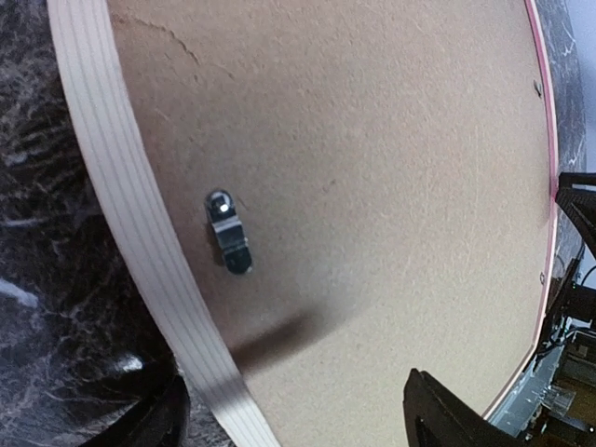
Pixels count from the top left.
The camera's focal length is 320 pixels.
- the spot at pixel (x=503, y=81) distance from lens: 167 mm
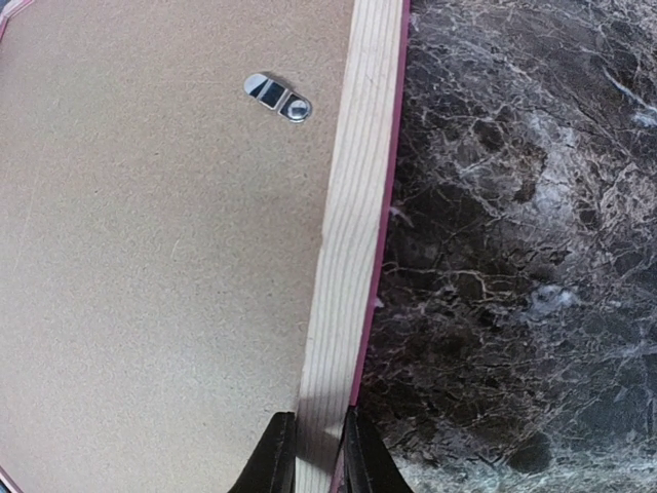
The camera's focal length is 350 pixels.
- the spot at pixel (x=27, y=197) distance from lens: 150 mm
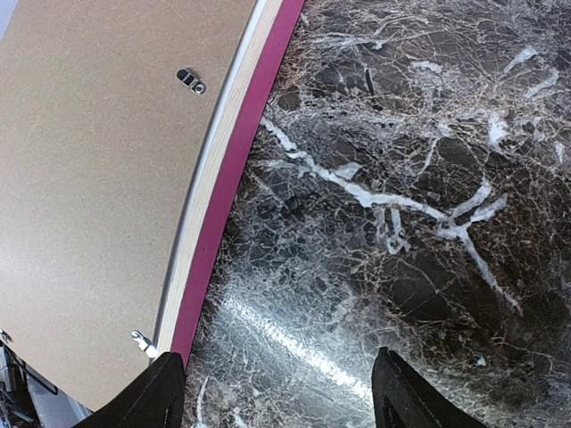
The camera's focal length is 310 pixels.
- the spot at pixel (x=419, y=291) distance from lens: 120 mm
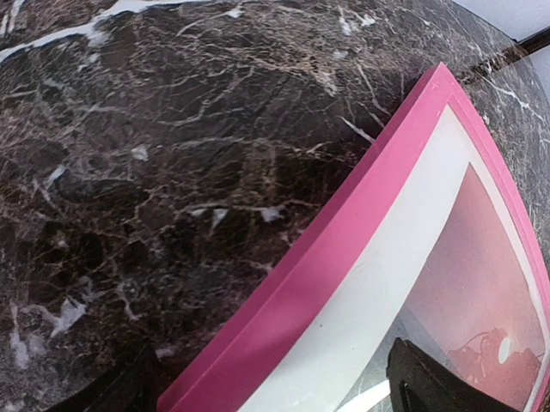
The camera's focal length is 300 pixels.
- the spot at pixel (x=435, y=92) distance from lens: 169 mm
